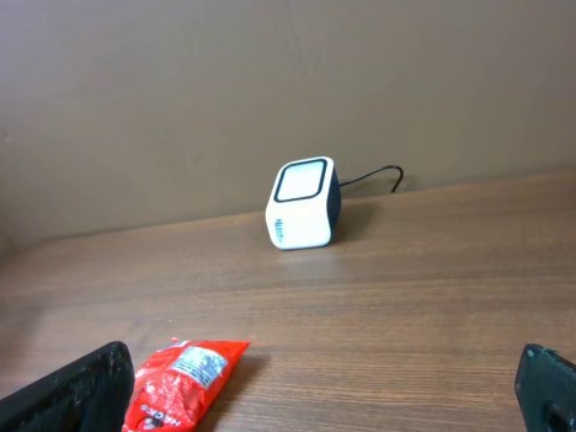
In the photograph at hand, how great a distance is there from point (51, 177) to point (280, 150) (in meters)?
0.510

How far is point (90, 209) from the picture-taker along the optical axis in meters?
0.867

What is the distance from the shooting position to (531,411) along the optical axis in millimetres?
84

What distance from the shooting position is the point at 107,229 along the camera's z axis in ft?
2.885

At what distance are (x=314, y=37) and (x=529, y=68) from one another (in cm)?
28.9

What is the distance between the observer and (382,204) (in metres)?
0.591

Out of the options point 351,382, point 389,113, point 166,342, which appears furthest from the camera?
point 389,113

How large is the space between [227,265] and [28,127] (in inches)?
20.91

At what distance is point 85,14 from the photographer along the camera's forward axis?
65.6cm

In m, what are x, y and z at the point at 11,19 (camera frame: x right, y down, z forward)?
(-0.457, -0.328, 0.705)

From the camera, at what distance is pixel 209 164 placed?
718 mm

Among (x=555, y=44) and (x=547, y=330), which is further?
(x=555, y=44)

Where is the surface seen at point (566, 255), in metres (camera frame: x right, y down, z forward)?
(0.273, 0.039, 0.366)

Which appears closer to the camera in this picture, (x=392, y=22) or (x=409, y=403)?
(x=409, y=403)

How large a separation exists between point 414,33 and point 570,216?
11.74 inches

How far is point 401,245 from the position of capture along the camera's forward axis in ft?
1.566

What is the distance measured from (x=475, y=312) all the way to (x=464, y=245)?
113 millimetres

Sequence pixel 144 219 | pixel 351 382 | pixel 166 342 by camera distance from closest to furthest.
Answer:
pixel 351 382 < pixel 166 342 < pixel 144 219

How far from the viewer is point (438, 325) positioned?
1.121 feet

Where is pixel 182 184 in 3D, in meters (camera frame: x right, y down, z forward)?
(-0.192, -0.059, 0.757)

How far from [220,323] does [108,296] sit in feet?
0.779

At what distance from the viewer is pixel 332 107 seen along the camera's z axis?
1.956 feet

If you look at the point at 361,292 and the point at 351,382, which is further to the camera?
the point at 361,292
